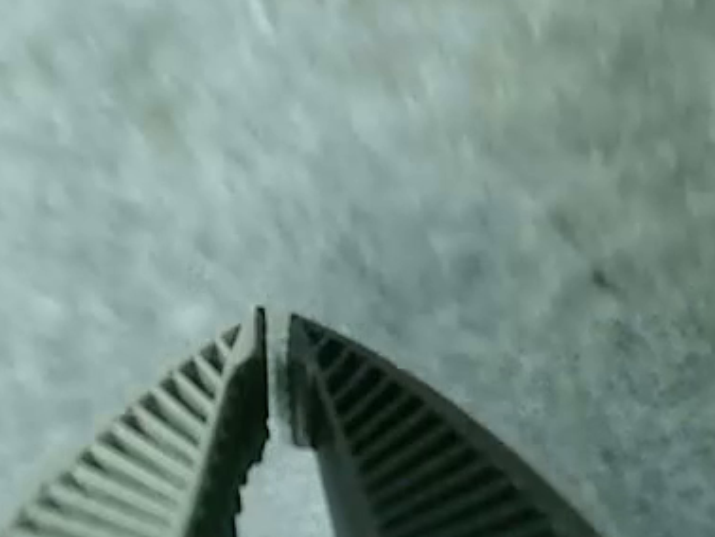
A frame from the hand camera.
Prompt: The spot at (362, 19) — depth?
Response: ~15.6 cm.

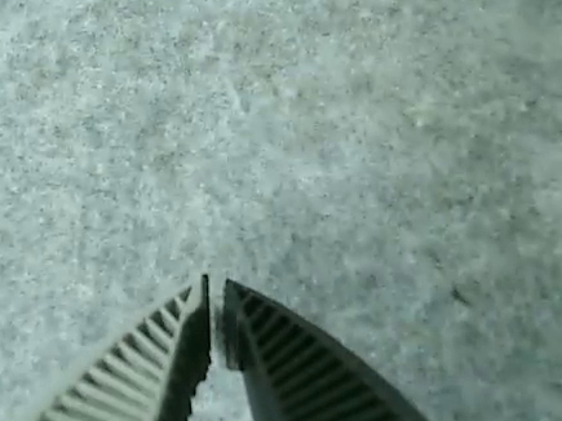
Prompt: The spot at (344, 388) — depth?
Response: ~8.9 cm.

